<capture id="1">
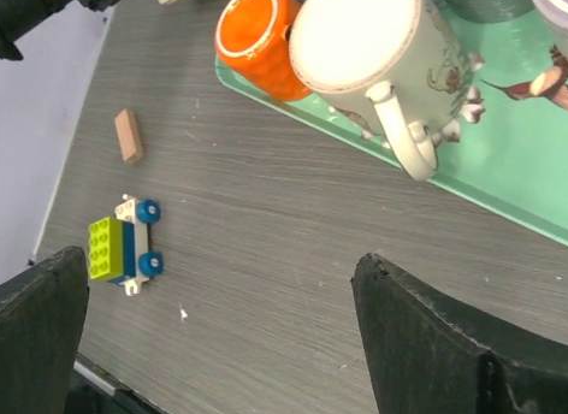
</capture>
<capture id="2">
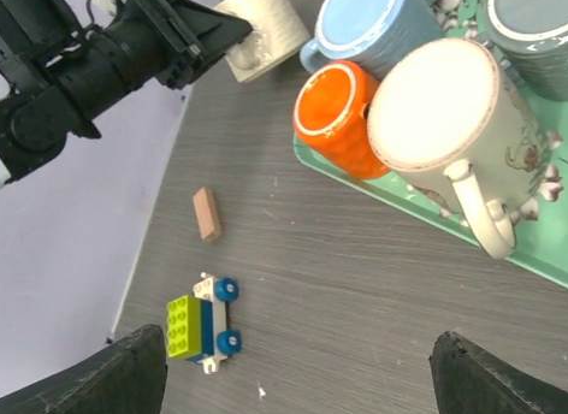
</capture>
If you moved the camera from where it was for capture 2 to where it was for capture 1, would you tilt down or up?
Down
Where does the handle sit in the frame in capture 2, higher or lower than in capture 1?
Lower
